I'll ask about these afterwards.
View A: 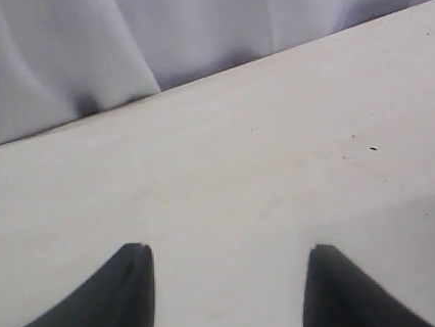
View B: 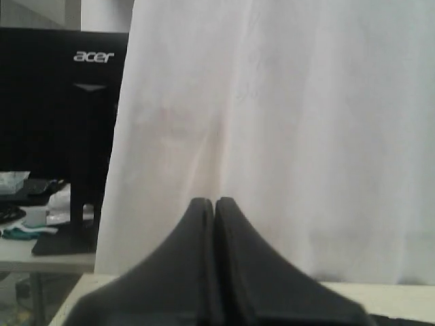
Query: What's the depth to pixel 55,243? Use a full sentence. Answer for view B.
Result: Pixel 55,243 is at a depth of 0.827m.
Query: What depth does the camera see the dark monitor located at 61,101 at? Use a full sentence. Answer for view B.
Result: Looking through the camera, the dark monitor located at 61,101 is about 0.848m away.
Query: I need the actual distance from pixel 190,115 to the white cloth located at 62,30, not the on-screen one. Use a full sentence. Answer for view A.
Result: Pixel 190,115 and the white cloth located at 62,30 are 0.142m apart.
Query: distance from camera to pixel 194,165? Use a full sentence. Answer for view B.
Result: In camera coordinates, pixel 194,165 has a depth of 0.648m.
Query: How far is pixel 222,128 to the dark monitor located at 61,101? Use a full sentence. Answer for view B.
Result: The actual distance between pixel 222,128 and the dark monitor located at 61,101 is close to 0.461m.
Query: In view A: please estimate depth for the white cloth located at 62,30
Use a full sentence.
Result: The distance from the camera to the white cloth located at 62,30 is 0.441m.
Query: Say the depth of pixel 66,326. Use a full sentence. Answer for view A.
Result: The image puts pixel 66,326 at a depth of 0.078m.
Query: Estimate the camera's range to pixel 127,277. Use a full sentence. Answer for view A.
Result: Relative to the camera, pixel 127,277 sits at a depth of 0.096m.
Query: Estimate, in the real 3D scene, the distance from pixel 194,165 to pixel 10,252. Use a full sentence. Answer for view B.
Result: The distance of pixel 194,165 from pixel 10,252 is about 0.514m.
